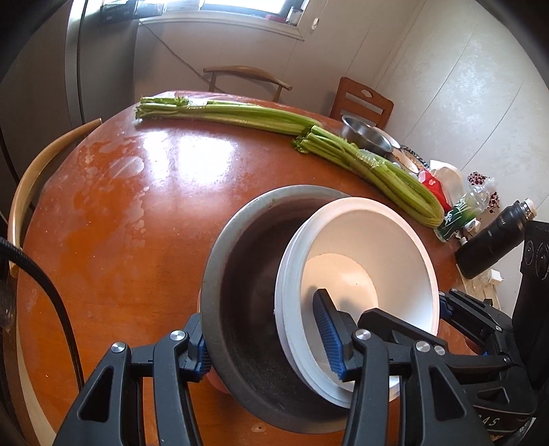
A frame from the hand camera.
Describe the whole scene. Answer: A glossy reddish-brown table fills most of the view, with a white bowl tipped inside a big metal bowl near a black gripper. Two bunches of celery lie further back, beside a smaller metal bowl and a cluster of items including a clear bottle and a black cylinder. Wooden chairs stand around the table, and there is a window at the top.
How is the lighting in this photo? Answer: Daylight from the window leaves a bright glare on the shiny tabletop.
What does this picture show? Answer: A black gripper is at a white bowl tilted inside a larger metal bowl on a shiny reddish-brown table, with bunches of celery behind.
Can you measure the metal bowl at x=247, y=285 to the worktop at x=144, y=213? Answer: approximately 7.7 inches
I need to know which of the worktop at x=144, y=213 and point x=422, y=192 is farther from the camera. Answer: point x=422, y=192
